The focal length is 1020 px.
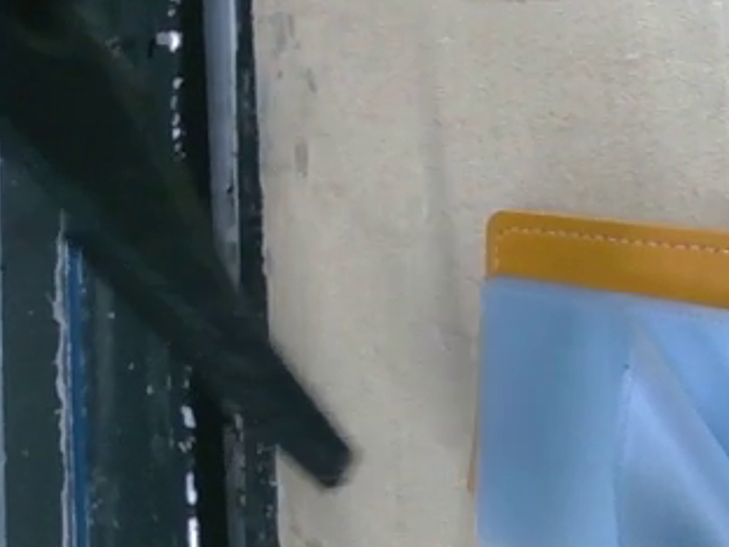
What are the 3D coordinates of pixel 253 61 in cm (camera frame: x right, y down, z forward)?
(-2.8, -5.7, 29.3)

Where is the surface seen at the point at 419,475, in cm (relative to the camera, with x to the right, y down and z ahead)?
(1.3, 4.6, 23.0)

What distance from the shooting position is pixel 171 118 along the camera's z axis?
31.6 centimetres

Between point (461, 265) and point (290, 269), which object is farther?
point (290, 269)

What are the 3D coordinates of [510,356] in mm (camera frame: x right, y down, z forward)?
(28, 16, 195)

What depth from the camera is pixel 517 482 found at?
0.191m

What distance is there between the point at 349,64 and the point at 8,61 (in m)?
0.143

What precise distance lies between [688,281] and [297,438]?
0.070 m

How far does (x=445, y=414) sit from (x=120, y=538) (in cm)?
14.1

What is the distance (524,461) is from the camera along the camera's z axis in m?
0.190

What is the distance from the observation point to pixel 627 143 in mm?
192

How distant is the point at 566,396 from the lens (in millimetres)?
182

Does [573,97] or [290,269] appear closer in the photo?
[573,97]

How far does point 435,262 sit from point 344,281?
32mm

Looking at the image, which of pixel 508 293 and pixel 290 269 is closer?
pixel 508 293

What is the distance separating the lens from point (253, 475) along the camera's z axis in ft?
0.928

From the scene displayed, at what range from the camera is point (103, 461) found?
0.331 metres

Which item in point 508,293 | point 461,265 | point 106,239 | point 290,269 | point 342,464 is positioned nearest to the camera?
point 106,239

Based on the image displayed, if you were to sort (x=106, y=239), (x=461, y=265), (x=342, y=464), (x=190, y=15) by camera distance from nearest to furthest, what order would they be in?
(x=106, y=239)
(x=342, y=464)
(x=461, y=265)
(x=190, y=15)

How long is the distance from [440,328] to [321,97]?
0.074 meters

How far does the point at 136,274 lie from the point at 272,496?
5.83 inches

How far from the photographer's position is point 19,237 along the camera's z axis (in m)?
0.377

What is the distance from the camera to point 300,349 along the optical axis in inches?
10.53
